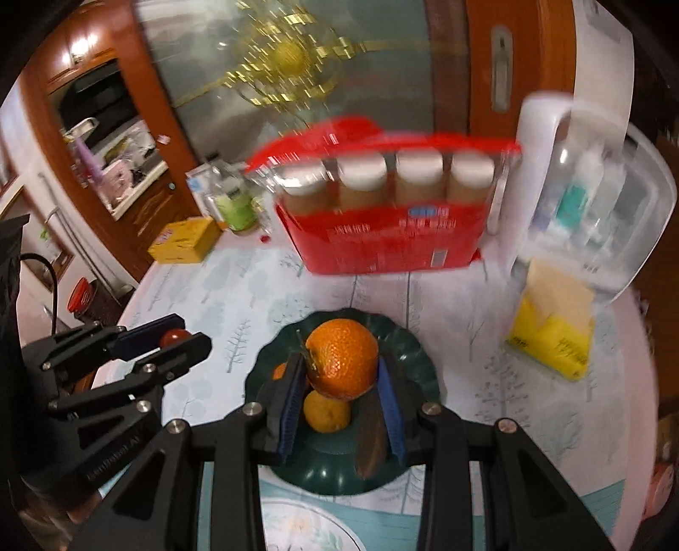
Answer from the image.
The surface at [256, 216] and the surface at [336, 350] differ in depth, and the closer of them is the surface at [336, 350].
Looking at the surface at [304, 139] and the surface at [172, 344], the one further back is the surface at [304, 139].
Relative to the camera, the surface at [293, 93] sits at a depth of 14.3in.
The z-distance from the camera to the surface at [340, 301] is 15.6in.
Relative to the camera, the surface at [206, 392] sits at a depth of 13.2in.
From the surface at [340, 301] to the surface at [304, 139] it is 9.3in.
